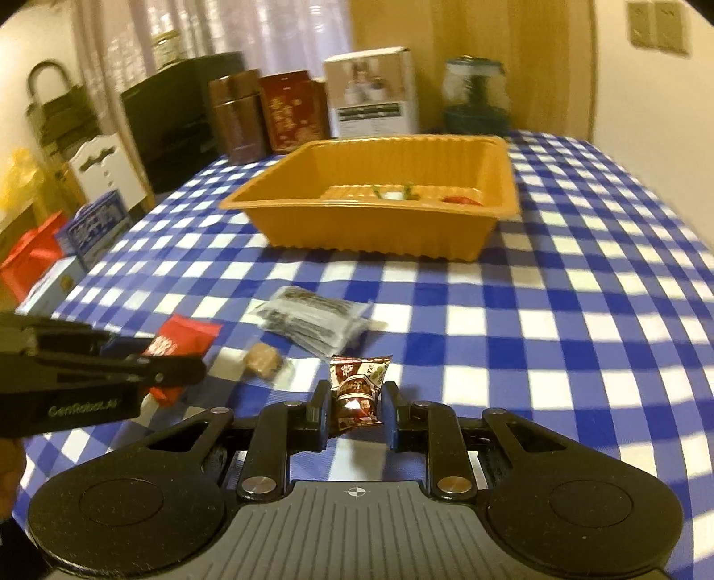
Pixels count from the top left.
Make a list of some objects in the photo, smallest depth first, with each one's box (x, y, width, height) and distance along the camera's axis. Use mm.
1. clear plastic packet: [251, 286, 119, 56], 217 mm
2. small brown candy: [244, 342, 39, 38], 217 mm
3. clear plastic packet: [262, 317, 107, 42], 222 mm
4. clear plastic packet: [262, 311, 87, 34], 243 mm
5. orange plastic basket: [220, 136, 300, 125], 384 mm
6. glass jar: [442, 56, 68, 80], 458 mm
7. white cardboard box: [324, 47, 95, 90], 466 mm
8. brown container: [209, 70, 59, 95], 569 mm
9. black monitor: [121, 52, 123, 141], 719 mm
10. white chair: [69, 134, 77, 76], 1036 mm

